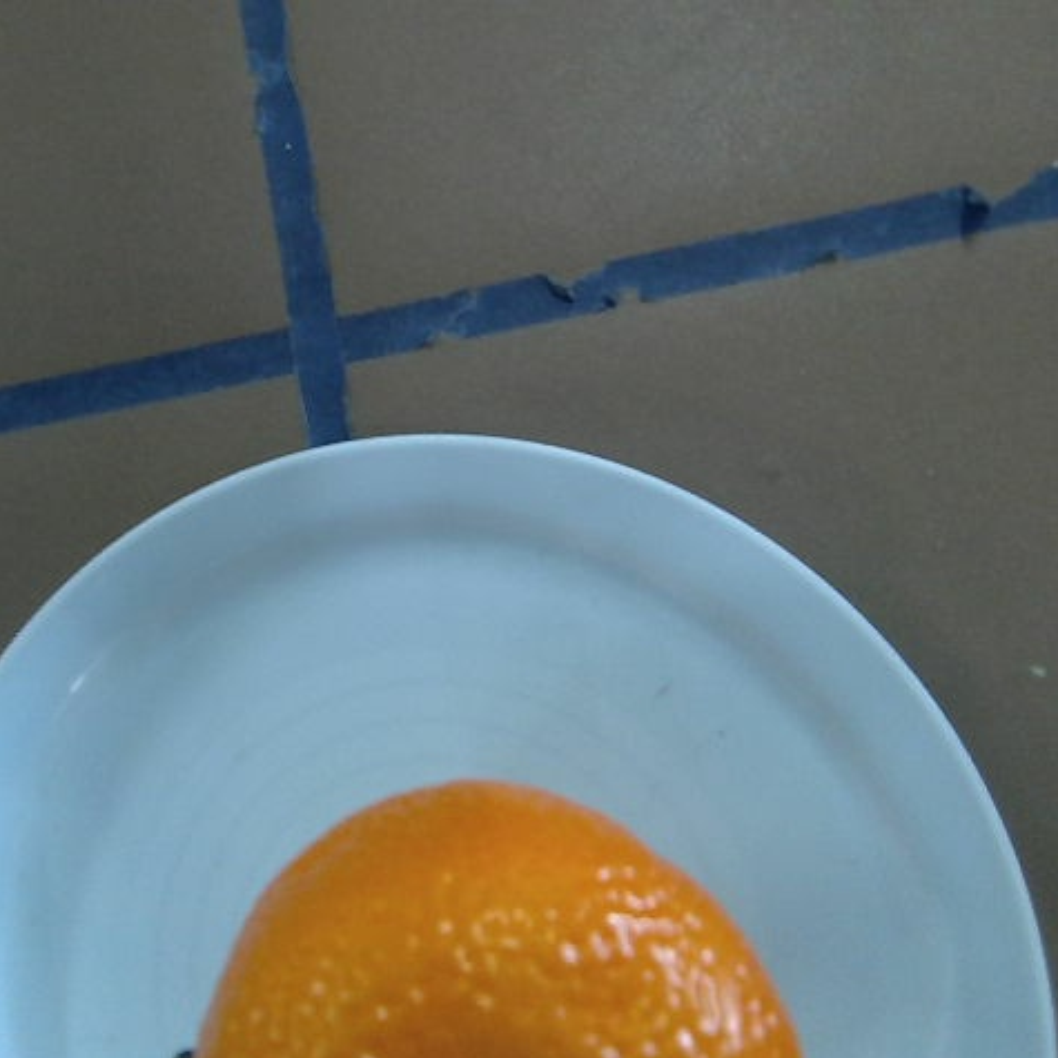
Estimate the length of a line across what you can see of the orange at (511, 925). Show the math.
Physical size ~ 6.2 cm
Endpoints: (246, 925), (733, 925)
Size in pixels = 733 - 246 = 487 px
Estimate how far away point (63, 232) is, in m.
0.221
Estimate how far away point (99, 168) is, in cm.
22.2
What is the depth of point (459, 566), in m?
0.190
